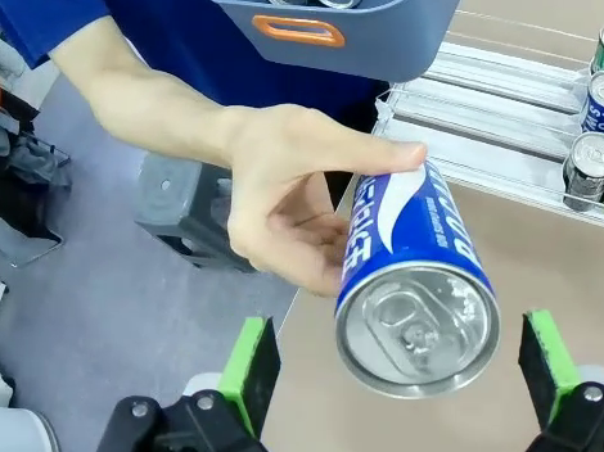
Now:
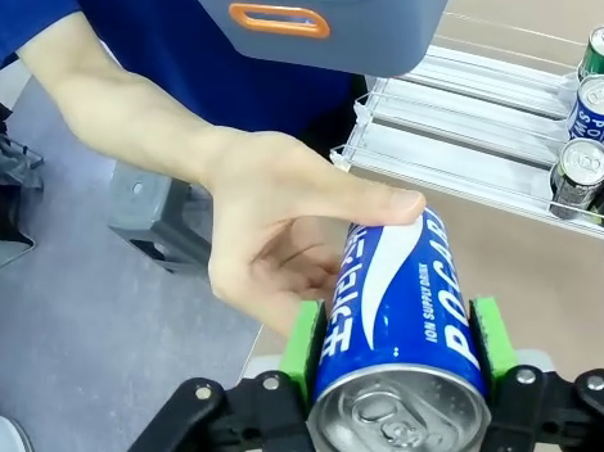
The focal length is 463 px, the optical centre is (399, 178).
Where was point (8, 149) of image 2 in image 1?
[35, 148]
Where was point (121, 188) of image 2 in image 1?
[149, 184]
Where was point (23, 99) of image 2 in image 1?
[51, 98]
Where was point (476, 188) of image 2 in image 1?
[492, 181]
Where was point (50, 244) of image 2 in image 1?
[78, 241]
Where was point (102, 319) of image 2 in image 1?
[129, 313]
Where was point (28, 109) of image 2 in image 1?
[56, 108]
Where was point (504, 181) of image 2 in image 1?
[519, 174]
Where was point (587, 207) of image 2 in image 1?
[600, 199]
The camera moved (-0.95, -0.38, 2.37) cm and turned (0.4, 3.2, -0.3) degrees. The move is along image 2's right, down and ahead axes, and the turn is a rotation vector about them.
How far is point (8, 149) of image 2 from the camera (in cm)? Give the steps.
Same point in image 1: (35, 148)
Lens distortion: too large to triangulate
Depth ≈ 159.8 cm
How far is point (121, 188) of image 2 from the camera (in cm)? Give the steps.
Same point in image 1: (149, 184)
Lens distortion: too large to triangulate
Depth ≈ 123.1 cm
